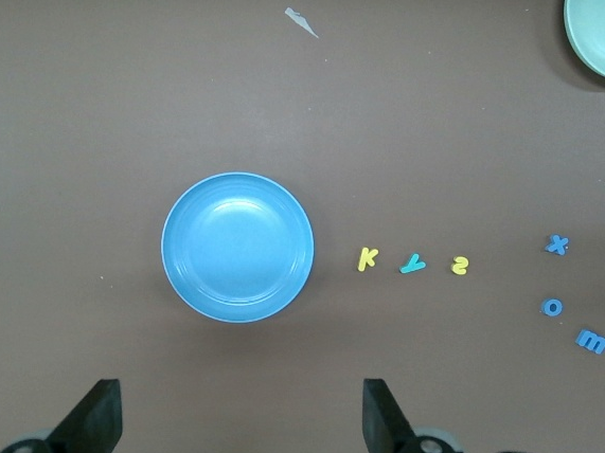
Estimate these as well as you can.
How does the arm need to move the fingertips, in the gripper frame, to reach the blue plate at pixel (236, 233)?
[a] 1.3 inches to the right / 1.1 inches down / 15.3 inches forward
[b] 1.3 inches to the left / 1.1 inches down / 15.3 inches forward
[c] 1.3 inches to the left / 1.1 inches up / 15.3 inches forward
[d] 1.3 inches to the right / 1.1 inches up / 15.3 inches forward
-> c
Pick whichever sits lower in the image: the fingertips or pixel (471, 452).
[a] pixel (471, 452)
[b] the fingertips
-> a
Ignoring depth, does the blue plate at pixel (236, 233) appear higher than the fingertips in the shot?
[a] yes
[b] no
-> a
